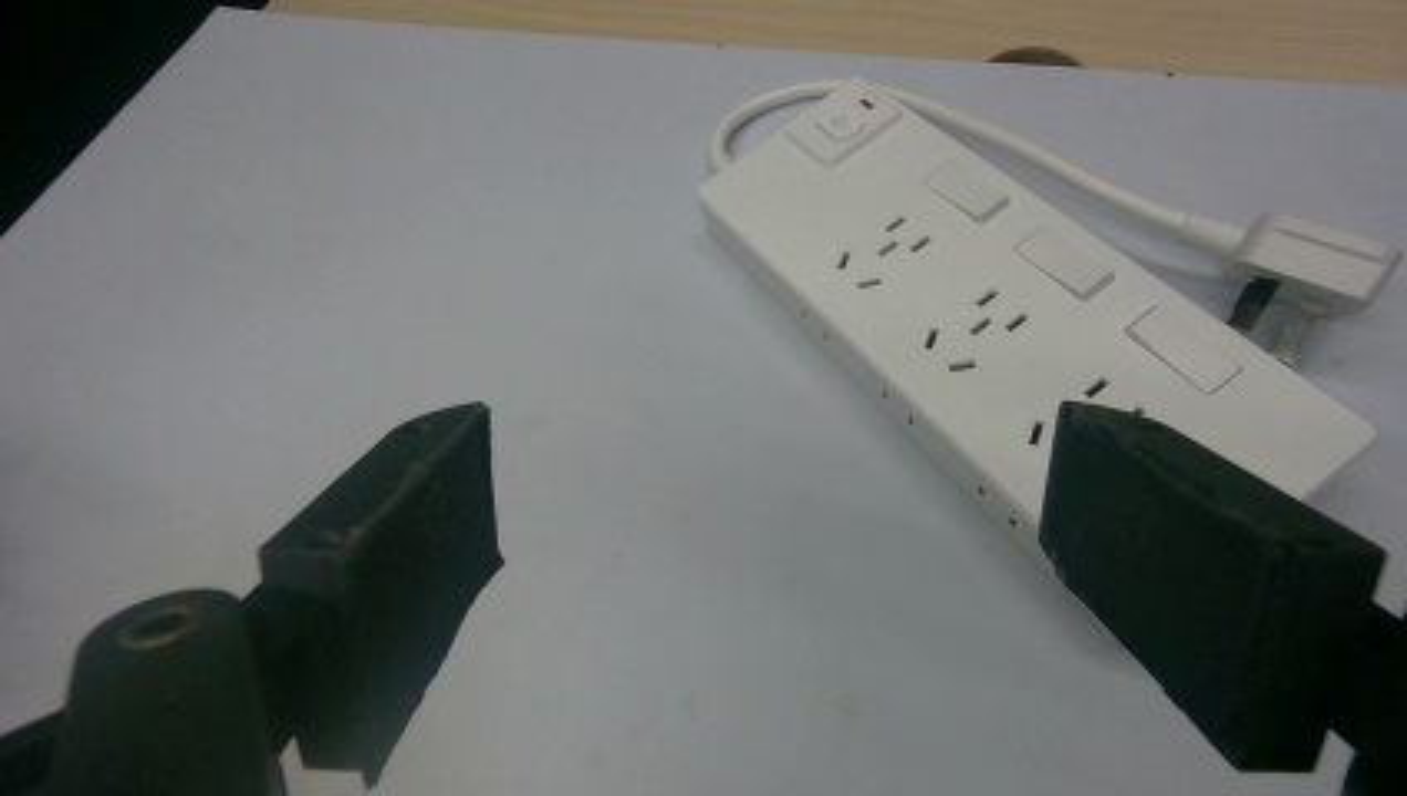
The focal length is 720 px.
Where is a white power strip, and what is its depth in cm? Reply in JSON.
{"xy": [983, 313], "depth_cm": 23.3}
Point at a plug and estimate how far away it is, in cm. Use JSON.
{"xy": [1335, 266], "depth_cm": 20.3}
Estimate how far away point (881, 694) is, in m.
0.210
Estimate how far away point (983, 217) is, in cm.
24.7
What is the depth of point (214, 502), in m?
0.312
